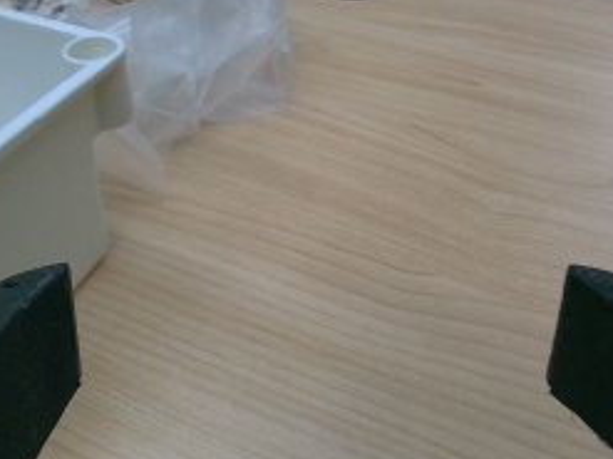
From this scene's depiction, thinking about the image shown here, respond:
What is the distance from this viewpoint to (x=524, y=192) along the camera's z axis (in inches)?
10.04

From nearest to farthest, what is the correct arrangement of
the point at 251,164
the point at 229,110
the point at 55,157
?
the point at 55,157
the point at 251,164
the point at 229,110

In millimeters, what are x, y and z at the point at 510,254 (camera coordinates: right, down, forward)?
(83, 10, 227)

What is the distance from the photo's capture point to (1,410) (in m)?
0.067

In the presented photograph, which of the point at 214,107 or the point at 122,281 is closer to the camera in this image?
the point at 122,281

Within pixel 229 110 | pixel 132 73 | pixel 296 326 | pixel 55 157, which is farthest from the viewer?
pixel 229 110

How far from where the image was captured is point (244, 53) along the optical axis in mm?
261

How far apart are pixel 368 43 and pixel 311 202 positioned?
15.2 cm

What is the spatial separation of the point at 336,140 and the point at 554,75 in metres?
0.149

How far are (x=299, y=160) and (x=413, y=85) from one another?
3.79 inches

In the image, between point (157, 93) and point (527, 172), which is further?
point (527, 172)

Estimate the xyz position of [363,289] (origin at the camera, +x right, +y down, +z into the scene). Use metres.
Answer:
(0.022, 0.023, 0.209)

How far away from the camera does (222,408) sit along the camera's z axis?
0.561 ft

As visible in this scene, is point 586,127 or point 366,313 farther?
point 586,127

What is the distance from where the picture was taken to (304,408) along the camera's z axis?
0.173 m

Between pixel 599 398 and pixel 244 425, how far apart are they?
0.364ft

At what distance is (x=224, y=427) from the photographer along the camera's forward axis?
16.6 centimetres

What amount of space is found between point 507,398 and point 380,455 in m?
0.049

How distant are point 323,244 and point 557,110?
16.7cm

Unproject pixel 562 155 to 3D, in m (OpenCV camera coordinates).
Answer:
(0.125, -0.036, 0.277)

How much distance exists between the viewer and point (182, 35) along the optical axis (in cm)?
23.4

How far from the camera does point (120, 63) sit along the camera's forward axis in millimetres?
164

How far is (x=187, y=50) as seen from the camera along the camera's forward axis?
0.781ft
